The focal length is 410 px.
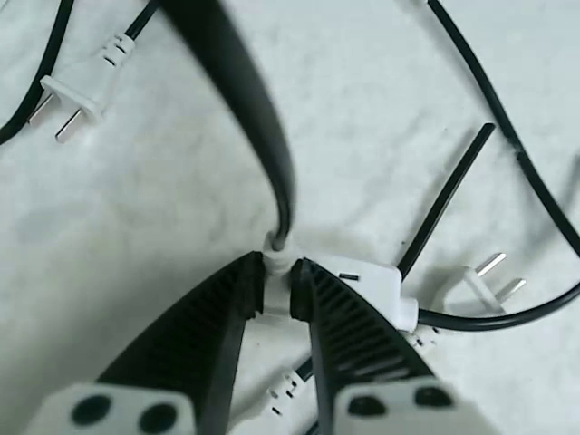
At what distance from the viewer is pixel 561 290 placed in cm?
15.1

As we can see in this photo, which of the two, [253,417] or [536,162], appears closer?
[253,417]

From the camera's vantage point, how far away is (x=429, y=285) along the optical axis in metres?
0.15

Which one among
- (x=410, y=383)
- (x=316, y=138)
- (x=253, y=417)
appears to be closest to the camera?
(x=410, y=383)

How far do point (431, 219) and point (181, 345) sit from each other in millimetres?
99

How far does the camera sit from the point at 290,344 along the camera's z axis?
14.2 centimetres

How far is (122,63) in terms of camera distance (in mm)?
155

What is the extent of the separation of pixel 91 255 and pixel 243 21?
10.5cm

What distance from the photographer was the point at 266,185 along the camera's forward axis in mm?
151

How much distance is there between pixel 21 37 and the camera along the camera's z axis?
153 millimetres

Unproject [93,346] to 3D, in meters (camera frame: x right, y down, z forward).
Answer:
(-0.068, 0.043, 0.138)

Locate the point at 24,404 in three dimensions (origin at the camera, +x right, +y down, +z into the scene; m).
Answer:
(-0.089, 0.061, 0.133)

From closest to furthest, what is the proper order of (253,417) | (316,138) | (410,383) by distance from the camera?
(410,383), (253,417), (316,138)

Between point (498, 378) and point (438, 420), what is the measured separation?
0.283ft

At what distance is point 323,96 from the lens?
6.23 inches

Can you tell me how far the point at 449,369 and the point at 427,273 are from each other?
34mm

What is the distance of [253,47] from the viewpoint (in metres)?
0.16

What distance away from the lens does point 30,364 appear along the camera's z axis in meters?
0.14

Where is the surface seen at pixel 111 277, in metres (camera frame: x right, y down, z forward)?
(-0.064, 0.021, 0.142)

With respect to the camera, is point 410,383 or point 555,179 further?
point 555,179

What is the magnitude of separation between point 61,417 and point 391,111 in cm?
14.0

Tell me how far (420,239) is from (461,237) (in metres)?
0.02
